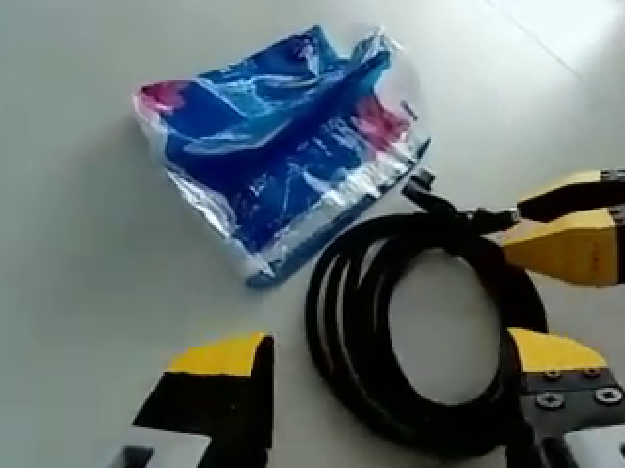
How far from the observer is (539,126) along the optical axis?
273mm

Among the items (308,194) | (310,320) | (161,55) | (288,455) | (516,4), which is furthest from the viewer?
(516,4)

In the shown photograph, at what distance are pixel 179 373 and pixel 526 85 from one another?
0.333m

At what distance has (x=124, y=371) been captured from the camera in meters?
0.136

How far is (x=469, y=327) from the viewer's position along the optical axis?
177 millimetres

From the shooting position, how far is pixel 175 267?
0.161 metres

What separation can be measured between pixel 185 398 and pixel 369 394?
0.079 m

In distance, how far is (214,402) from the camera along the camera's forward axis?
0.088 m

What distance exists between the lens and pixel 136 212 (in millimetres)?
167

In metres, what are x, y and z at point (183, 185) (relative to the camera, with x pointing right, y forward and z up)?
(-0.047, 0.143, 0.016)

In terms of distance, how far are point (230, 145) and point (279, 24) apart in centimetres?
14.2

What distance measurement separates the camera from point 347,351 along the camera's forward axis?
15.3 centimetres

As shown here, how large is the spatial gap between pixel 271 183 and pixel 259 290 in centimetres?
4.6

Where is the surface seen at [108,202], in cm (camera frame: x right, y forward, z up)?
(-8.9, 16.5, 1.0)

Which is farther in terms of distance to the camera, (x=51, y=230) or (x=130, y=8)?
(x=130, y=8)

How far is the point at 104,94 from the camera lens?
190 millimetres

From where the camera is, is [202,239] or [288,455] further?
[202,239]

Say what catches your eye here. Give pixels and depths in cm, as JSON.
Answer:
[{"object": "blue packet", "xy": [283, 145], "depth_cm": 17.6}]
